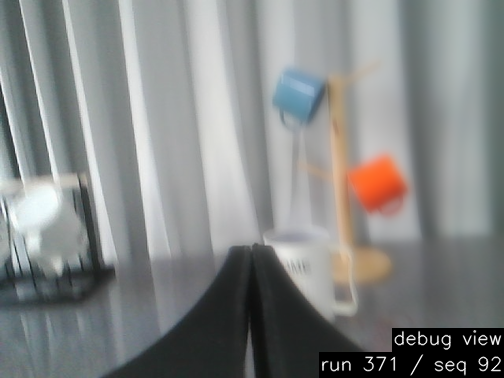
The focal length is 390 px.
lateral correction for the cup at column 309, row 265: Right.
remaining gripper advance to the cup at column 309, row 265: 288mm.
